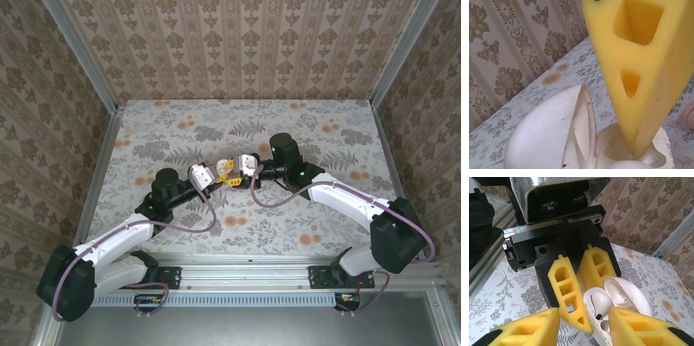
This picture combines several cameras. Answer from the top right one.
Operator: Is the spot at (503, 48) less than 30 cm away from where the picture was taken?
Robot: no
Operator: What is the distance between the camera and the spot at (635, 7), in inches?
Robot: 3.0 in
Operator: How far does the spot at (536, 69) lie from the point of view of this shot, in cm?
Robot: 71.1 cm
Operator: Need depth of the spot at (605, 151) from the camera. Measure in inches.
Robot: 3.3 in
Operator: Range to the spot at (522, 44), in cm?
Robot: 68.3 cm
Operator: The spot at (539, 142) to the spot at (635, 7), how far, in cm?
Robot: 3.8 cm
